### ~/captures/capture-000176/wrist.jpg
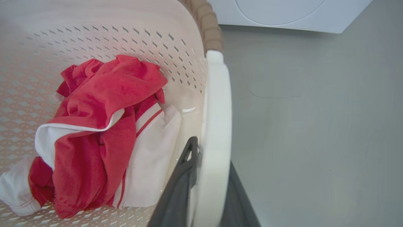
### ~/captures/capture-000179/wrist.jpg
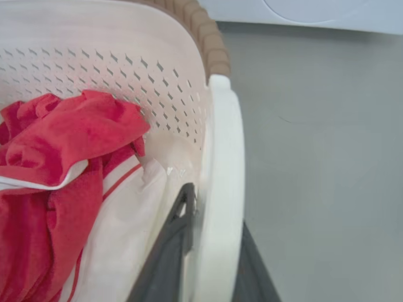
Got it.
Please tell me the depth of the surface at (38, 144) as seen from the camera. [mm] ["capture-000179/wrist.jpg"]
135mm.
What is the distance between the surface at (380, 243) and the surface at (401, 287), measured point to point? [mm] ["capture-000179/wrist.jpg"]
44mm.
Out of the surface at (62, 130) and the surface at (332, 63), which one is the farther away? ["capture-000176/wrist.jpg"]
The surface at (332, 63).
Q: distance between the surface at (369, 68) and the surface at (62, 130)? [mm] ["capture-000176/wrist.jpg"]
412mm.
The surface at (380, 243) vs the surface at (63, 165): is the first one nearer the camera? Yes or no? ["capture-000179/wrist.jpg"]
No.
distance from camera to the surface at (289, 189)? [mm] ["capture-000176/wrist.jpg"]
222mm.
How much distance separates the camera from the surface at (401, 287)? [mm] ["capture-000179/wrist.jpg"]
190mm.
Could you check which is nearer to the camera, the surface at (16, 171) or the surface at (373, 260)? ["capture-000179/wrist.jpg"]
The surface at (16, 171).
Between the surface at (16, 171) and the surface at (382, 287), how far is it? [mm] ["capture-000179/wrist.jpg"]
315mm.
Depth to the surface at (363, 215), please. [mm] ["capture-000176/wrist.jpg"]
195mm.
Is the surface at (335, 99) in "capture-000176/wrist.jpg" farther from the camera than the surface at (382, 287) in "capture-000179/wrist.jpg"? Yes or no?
Yes.
